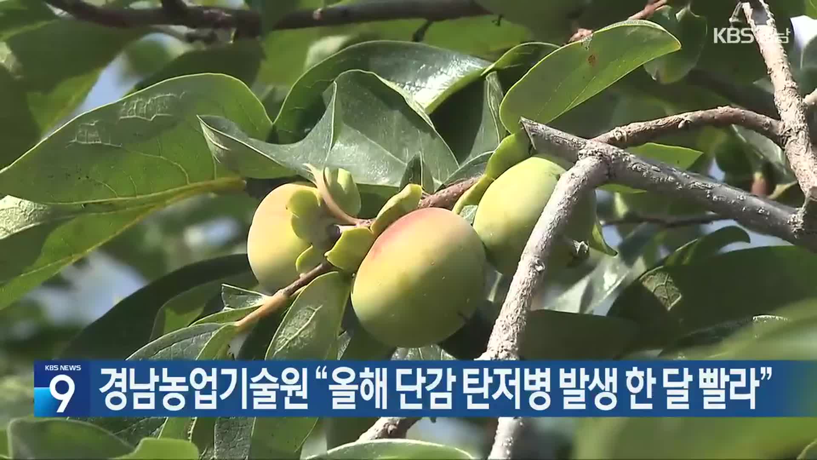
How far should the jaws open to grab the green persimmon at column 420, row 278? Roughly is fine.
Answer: ~0.05 metres
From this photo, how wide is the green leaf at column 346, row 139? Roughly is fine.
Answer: ~0.05 metres
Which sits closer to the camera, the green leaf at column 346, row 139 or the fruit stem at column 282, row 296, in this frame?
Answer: the fruit stem
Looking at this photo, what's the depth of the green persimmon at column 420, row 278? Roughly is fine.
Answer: ~0.49 metres
